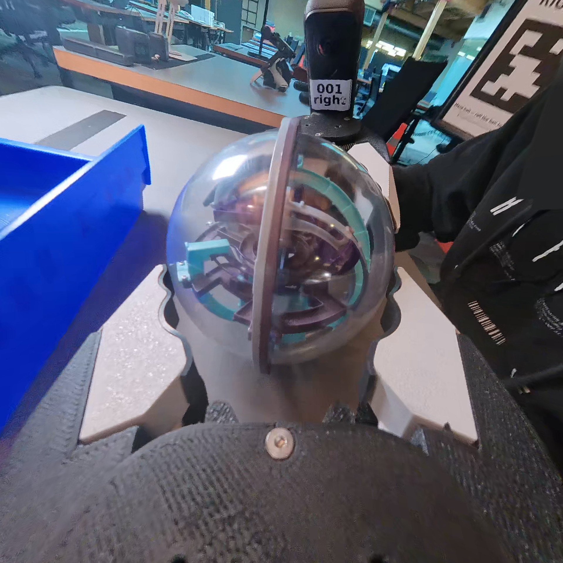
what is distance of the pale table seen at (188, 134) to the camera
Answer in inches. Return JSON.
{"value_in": 21.4}
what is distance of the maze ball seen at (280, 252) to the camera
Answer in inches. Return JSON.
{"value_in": 3.9}
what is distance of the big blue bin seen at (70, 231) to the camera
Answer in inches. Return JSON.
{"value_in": 6.4}
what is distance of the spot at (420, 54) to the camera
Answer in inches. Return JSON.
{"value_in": 194.9}
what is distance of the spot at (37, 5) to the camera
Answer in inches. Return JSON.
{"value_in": 93.5}
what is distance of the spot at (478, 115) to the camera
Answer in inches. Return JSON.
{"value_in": 25.0}
